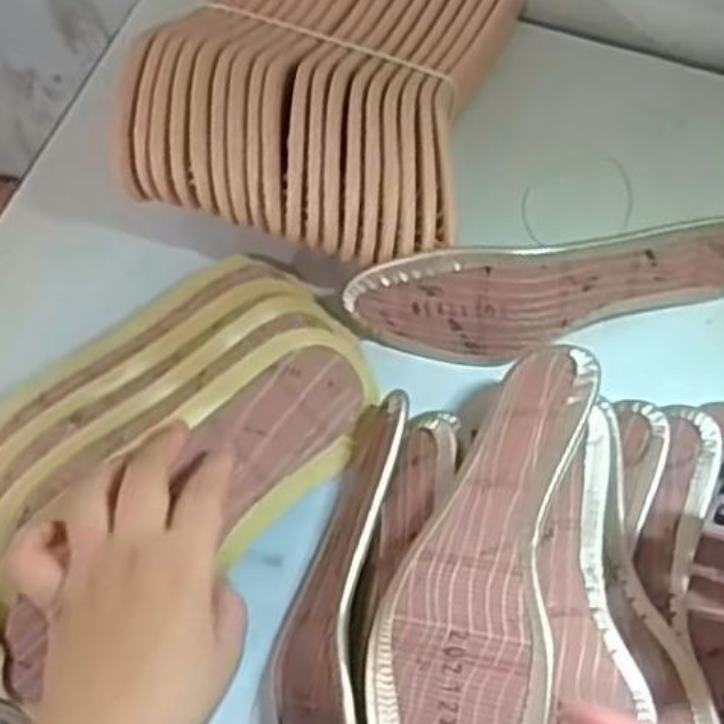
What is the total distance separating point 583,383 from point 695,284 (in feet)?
0.40

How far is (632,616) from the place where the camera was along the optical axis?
1.315 feet

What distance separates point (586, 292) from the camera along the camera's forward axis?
1.623 feet

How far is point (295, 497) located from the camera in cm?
50.2

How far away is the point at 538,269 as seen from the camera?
477 millimetres

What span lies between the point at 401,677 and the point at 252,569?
14.7 cm

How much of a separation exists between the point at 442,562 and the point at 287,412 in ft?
0.48

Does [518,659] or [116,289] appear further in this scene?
[116,289]

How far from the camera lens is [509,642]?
1.182 ft

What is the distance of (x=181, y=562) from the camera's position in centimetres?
40.4

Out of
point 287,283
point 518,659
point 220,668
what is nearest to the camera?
point 518,659

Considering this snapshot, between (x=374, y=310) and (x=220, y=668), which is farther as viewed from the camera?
(x=374, y=310)

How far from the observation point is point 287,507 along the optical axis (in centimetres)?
50.1

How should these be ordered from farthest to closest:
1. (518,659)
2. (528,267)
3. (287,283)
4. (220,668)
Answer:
(287,283) → (528,267) → (220,668) → (518,659)

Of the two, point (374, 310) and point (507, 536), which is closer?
point (507, 536)

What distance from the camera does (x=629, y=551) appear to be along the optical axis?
43.1 centimetres

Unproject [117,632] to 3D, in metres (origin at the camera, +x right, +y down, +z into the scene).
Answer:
(-0.102, 0.115, 0.394)

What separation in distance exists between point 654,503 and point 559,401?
0.08 meters

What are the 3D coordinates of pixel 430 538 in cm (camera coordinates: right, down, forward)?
(3.1, 8.0, 40.7)

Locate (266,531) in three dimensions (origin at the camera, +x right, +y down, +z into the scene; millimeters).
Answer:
(-52, 94, 507)

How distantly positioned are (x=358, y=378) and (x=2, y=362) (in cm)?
22.0

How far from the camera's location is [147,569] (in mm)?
400
